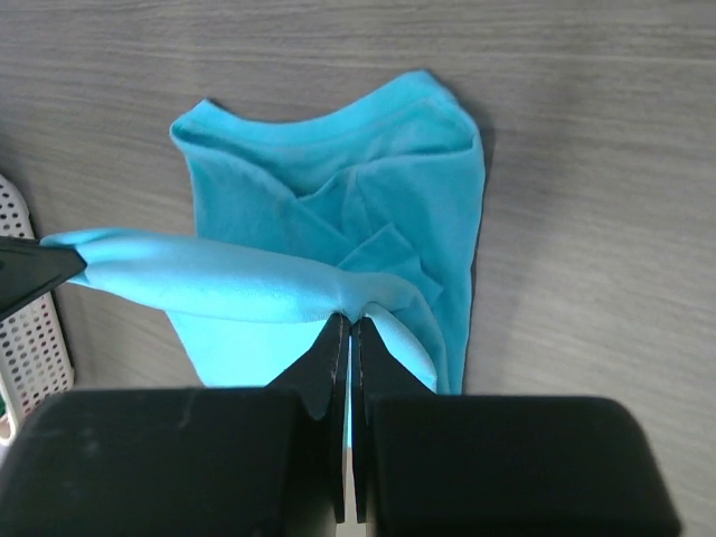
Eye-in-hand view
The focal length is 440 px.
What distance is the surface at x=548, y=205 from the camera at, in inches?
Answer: I'd say 8.4 inches.
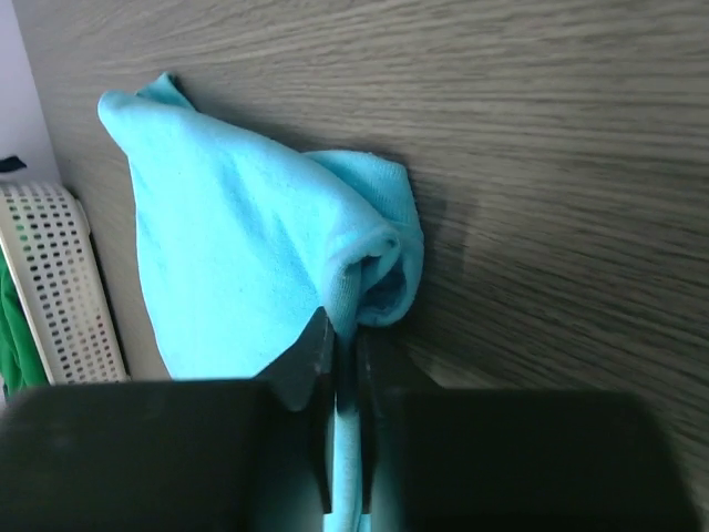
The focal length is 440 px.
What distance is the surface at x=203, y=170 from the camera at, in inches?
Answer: I'd say 7.1 inches.
